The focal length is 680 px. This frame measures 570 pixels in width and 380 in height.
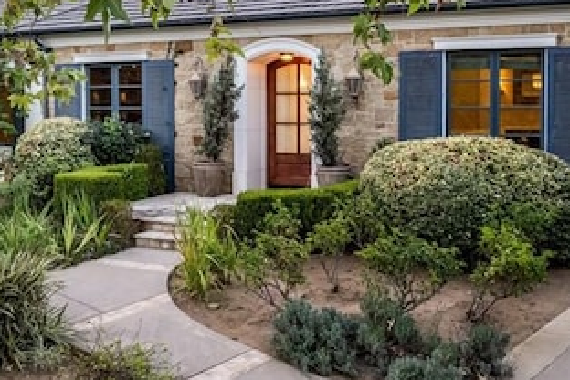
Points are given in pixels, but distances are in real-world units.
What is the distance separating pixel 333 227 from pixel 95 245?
373cm

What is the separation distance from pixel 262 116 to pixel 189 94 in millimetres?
1302

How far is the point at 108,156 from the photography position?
1111 centimetres

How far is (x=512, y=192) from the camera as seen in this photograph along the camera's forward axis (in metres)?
7.48

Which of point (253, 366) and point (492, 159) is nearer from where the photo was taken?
point (253, 366)

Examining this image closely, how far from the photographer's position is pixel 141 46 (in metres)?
11.7

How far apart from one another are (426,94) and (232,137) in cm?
329

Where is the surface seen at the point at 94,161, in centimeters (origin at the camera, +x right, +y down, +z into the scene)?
(-308, -47, 1081)

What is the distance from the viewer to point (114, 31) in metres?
11.7

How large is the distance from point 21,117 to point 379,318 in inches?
408

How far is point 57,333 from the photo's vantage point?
203 inches

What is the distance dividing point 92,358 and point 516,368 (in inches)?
114

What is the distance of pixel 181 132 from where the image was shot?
11.5 metres

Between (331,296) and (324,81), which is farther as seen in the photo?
(324,81)

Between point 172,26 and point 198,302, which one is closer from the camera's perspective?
point 198,302

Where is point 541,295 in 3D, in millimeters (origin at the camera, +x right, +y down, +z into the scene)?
(2488, 1003, 6784)

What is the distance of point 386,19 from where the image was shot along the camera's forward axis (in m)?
9.57

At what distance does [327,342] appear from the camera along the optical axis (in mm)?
4935

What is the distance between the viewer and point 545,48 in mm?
8958

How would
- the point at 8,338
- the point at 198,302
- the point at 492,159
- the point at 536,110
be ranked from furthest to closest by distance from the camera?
the point at 536,110, the point at 492,159, the point at 198,302, the point at 8,338

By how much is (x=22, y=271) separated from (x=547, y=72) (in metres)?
6.98

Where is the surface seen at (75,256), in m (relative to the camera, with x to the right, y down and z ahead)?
(-2.48, 0.78, 8.05)

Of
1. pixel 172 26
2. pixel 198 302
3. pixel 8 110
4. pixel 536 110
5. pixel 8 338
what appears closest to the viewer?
pixel 8 338
